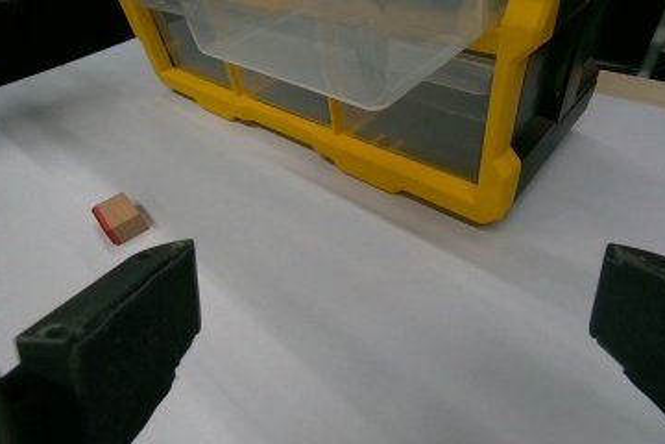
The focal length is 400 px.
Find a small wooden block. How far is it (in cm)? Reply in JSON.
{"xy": [117, 213], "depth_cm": 27.8}
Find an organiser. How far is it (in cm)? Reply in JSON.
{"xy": [473, 111], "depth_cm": 22.0}
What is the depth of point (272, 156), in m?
0.337
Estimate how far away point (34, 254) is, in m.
0.278
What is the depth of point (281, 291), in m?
0.238
